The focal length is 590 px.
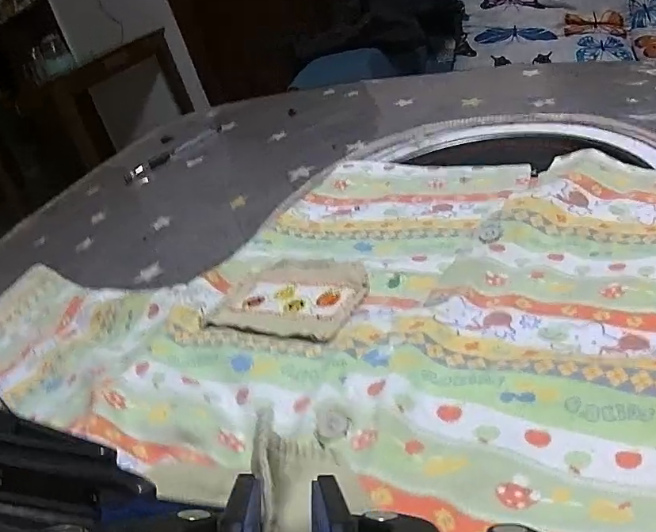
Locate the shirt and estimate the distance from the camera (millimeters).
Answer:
(558,352), 231 millimeters

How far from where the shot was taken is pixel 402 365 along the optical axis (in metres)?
0.239

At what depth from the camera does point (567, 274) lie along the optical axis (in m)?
0.281

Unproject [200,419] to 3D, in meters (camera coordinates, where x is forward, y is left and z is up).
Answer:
(0.253, 0.057, -0.068)

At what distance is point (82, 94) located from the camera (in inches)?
116.45

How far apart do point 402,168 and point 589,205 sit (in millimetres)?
160

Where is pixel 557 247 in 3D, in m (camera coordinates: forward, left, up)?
(0.306, -0.125, 0.013)

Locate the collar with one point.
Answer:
(282, 472)

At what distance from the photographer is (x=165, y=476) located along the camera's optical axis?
0.223 m

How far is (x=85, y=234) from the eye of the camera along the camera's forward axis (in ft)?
1.837

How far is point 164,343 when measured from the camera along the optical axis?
310 millimetres

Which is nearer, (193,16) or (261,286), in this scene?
(261,286)

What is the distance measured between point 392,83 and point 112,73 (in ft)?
7.334

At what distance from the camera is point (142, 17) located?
2735 millimetres

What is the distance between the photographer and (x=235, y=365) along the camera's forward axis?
0.913 ft

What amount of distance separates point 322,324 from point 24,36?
3.766 metres

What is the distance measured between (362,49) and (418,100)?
3.653 feet

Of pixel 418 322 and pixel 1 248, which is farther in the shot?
pixel 1 248

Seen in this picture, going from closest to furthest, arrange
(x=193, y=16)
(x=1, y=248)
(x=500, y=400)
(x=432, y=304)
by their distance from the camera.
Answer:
(x=500, y=400), (x=432, y=304), (x=1, y=248), (x=193, y=16)
